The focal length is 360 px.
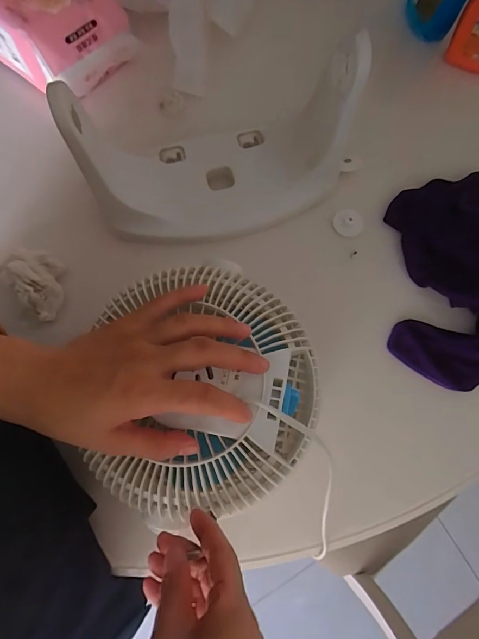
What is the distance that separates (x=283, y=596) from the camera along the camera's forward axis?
973 millimetres

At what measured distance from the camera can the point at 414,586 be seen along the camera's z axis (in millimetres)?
1012

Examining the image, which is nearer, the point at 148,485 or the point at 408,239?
the point at 148,485

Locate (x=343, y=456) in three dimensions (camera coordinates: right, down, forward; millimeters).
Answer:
(110, 145, 379)

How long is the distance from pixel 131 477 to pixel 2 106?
0.616 meters

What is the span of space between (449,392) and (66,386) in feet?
1.222

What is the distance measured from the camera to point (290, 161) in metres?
0.415

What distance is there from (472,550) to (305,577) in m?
0.469

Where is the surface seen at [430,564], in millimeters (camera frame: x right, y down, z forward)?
(548, 702, 1025)

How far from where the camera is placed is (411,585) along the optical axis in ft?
3.329

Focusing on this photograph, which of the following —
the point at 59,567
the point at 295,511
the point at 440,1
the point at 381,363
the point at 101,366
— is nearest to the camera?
the point at 101,366

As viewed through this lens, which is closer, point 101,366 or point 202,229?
point 101,366

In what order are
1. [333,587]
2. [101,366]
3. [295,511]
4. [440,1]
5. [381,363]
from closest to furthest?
[101,366], [295,511], [381,363], [440,1], [333,587]

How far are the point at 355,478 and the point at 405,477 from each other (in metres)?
0.049

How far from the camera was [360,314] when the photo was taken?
410 mm

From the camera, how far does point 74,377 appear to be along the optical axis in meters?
0.216

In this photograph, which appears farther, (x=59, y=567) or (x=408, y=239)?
(x=408, y=239)

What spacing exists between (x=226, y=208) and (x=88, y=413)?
0.295 metres

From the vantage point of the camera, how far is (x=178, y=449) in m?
0.239

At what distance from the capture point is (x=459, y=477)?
36.5 centimetres

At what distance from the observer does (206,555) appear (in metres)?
0.231

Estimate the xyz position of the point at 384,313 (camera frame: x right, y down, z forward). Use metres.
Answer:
(0.164, -0.006, 0.406)

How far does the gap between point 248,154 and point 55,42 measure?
0.832 feet
